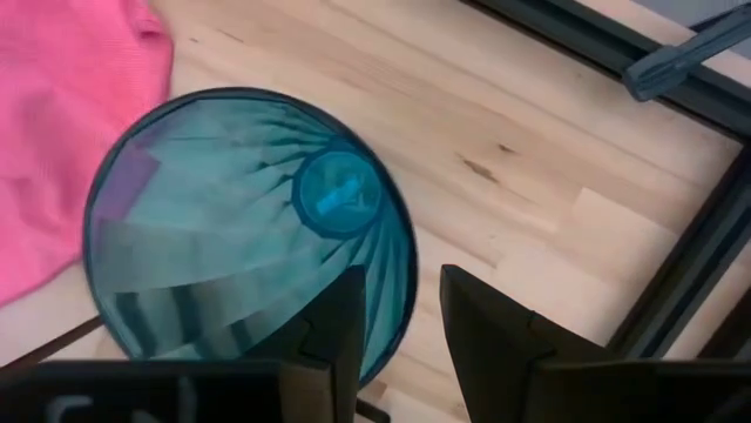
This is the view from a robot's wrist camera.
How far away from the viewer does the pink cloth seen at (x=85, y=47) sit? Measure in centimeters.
24.7 cm.
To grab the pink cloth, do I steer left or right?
Left.
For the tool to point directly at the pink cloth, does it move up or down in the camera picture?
Up.
